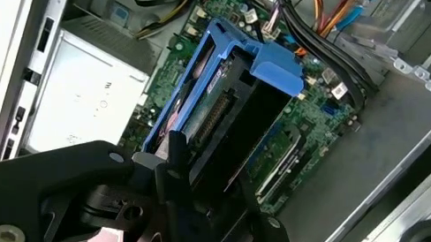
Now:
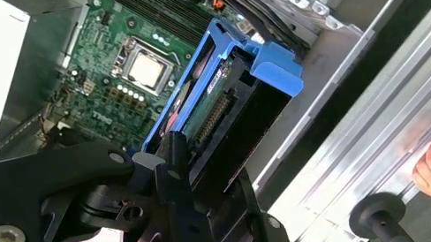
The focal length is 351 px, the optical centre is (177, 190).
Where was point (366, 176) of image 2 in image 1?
[417, 204]
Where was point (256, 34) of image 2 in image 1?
[341, 83]
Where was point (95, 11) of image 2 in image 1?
[176, 54]
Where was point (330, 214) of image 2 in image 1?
[381, 238]
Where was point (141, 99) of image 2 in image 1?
hidden
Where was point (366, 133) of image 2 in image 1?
hidden
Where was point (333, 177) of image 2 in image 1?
hidden
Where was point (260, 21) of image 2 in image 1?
[344, 71]
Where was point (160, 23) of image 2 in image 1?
hidden
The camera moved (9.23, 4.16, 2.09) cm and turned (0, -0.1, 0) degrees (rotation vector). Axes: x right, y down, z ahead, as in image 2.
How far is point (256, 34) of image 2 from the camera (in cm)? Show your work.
Match in image 1: (341, 83)
Lens distortion: small
Corrected for the turn = (341, 83) rotated by (0, 0.1, 0) degrees = (342, 83)
Shift in x = 342 - 256 = 86 px
Pixels from centre = 342 - 177 = 165 px
Depth = (focal length × move right - pixels from centre × move ahead) / shift = (351 × 9.23 - 165 × 2.09) / 86 = (3239.73 - 344.85) / 86 = 2894.88 / 86 = 33.7 cm
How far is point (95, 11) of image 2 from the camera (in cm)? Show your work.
Match in image 1: (176, 54)
Lens distortion: small
Corrected for the turn = (176, 54) rotated by (0, 0.1, 0) degrees = (177, 54)
Shift in x = 177 - 95 = 82 px
Pixels from centre = 177 - 177 = 0 px
Depth = (focal length × move right - pixels from centre × move ahead) / shift = (351 × 9.23 - 0 × 2.09) / 82 = (3239.73 - 0) / 82 = 3239.73 / 82 = 39.5 cm
